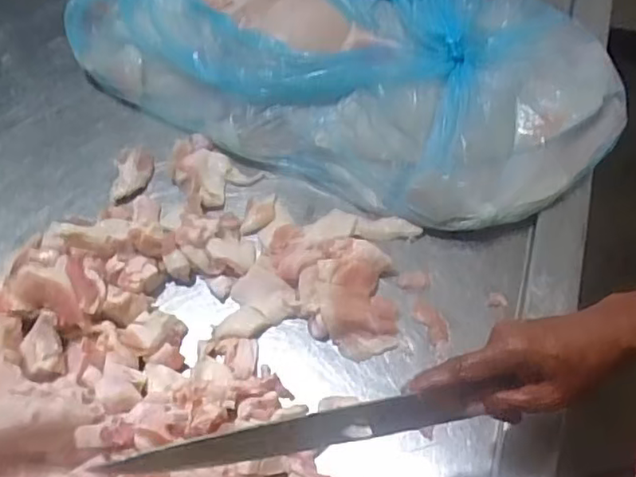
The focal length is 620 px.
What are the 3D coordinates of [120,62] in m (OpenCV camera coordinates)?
(-0.259, -0.230, 0.825)

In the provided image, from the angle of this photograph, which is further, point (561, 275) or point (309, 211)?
point (309, 211)

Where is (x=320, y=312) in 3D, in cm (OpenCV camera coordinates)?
(0.3, 7.3, 60.5)

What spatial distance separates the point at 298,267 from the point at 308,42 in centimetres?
34.3

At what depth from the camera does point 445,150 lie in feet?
2.224

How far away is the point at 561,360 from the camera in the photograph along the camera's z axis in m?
0.424

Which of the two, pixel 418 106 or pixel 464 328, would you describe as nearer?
pixel 464 328

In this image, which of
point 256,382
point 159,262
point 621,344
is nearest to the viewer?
point 621,344

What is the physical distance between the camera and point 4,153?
2.624 ft

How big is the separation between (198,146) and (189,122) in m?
0.053

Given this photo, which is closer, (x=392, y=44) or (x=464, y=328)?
(x=464, y=328)

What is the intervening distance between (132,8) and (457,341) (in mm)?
608

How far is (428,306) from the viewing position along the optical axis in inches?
24.56

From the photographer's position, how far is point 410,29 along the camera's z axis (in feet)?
2.450

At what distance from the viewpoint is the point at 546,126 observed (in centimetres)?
69.2

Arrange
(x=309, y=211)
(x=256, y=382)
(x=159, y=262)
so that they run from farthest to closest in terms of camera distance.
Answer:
(x=309, y=211) → (x=159, y=262) → (x=256, y=382)

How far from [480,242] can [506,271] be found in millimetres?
43

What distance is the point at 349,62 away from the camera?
73.3 cm

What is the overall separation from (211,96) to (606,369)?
1.778 feet

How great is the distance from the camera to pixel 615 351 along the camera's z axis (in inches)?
16.76

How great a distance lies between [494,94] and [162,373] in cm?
46.6

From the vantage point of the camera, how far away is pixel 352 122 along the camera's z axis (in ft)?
2.355

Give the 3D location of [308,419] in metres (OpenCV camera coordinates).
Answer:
(-0.006, 0.127, 0.426)
